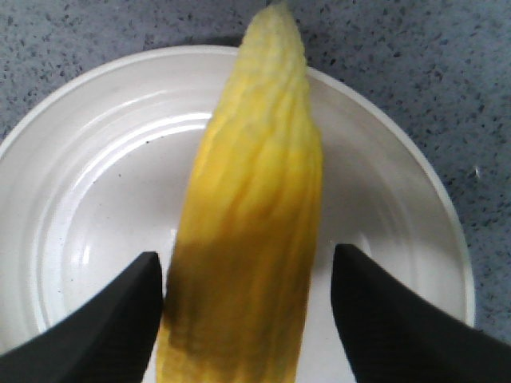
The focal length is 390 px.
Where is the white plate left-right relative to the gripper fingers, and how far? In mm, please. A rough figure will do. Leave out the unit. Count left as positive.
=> +61
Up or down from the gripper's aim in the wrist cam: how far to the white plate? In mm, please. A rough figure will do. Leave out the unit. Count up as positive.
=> +18
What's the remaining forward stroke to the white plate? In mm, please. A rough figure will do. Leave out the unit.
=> 55
